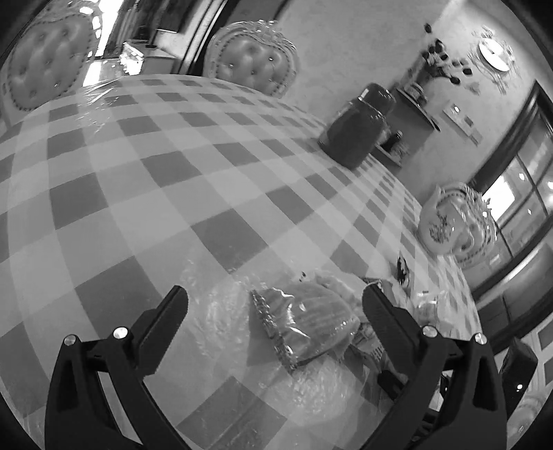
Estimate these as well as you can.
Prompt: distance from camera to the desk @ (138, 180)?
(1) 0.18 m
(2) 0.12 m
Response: (1)

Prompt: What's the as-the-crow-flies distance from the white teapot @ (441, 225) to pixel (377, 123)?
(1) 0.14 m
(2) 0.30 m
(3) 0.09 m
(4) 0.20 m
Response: (2)

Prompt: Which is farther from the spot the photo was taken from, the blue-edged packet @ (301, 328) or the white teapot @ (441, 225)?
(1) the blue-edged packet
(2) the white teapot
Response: (2)

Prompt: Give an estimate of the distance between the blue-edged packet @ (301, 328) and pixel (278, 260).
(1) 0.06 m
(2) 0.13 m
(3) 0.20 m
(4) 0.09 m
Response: (4)

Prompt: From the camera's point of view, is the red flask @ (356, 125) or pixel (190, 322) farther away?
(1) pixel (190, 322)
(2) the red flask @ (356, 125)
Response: (2)

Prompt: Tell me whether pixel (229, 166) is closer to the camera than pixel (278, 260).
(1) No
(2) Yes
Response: (1)

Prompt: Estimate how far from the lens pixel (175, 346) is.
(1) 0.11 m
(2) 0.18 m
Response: (1)

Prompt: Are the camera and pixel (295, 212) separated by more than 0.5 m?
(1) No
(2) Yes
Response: (1)

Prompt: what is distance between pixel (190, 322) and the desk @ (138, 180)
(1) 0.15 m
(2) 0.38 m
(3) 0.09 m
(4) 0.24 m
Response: (1)

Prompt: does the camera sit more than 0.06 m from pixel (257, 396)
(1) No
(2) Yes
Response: (2)

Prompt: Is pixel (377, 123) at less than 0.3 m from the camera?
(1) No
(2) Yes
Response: (1)

